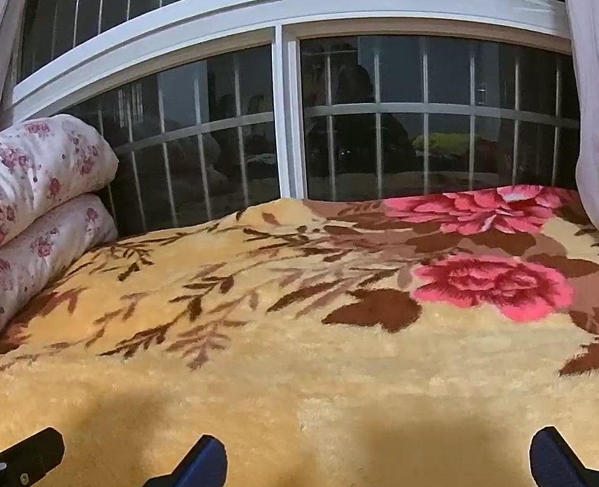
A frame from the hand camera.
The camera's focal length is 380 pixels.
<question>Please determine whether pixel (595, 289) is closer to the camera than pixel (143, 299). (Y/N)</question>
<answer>Y</answer>
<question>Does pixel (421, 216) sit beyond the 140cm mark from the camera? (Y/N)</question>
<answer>N</answer>
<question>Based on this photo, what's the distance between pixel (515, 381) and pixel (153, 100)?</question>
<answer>102.5cm</answer>
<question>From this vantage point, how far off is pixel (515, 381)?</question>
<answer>22.0cm</answer>
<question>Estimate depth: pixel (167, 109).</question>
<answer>92.7cm</answer>
